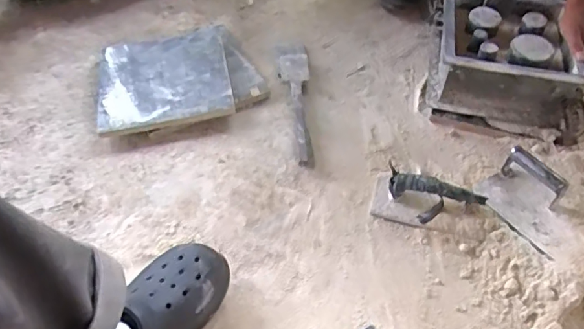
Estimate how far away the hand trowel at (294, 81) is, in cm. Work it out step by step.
Opposite edges: (290, 45), (305, 166)
Real size ≈ 23.4 cm
Size in the image = sqrt((305 - 290)^2 + (166 - 45)^2) = 122 px
Focal length ≈ 500 px
Distance from the camera = focal length * real size / size in the image = 500 * 23.4 / 122 = 95.9 cm
